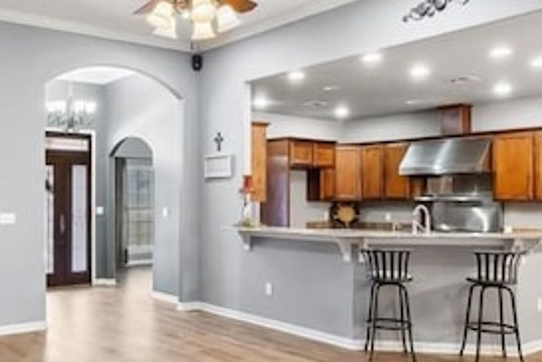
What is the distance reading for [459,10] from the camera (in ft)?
16.9

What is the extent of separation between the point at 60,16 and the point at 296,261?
11.4ft

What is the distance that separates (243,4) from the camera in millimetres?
3849

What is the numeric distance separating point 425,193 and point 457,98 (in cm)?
154

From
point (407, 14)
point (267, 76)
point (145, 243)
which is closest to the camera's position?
point (407, 14)

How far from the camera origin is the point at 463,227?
9252mm

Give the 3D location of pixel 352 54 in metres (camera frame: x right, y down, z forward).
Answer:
(0.70, -1.14, 5.96)

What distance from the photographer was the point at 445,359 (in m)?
5.60

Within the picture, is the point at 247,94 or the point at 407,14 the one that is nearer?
the point at 407,14

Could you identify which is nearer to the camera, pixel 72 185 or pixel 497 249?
pixel 497 249

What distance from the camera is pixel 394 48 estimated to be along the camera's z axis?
5.73 metres

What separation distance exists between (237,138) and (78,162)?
3.61m

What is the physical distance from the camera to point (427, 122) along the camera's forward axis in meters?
9.91

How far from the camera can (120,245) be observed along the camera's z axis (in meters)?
11.0

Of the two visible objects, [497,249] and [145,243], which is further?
[145,243]

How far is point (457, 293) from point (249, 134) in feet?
8.95

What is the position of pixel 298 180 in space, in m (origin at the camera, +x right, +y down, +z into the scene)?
(0.39, 0.00, 10.31)

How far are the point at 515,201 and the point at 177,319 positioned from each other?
16.0ft

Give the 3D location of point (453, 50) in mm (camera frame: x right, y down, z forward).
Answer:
(1566, -1137, 5930)

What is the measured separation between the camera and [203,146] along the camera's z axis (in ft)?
25.1

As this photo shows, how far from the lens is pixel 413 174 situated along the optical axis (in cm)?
935

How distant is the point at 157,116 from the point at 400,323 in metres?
4.64

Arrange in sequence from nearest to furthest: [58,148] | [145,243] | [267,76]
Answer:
1. [267,76]
2. [58,148]
3. [145,243]
